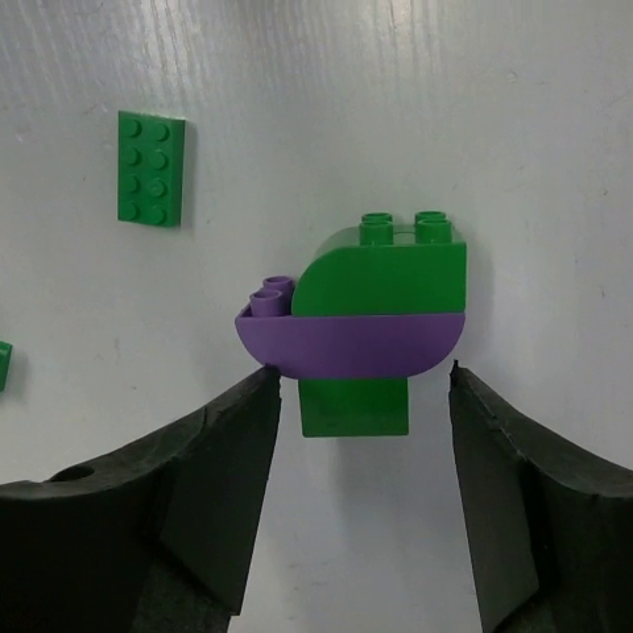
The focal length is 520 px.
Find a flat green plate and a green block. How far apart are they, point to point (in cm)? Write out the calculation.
Flat green plate: at (150, 169), depth ≈ 15.0 cm
Green block: at (354, 406), depth ≈ 15.0 cm
Offset in the image plane ≈ 9.1 cm
Depth offset = 15.0 − 15.0 = 0.0 cm
Straight-line distance = √(offset in the image plane² + depth offset²) = √(9.1² + 0.0²) = 9.1 cm
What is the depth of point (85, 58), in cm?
14.8
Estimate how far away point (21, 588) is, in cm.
4.9
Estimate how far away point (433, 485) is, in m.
0.196
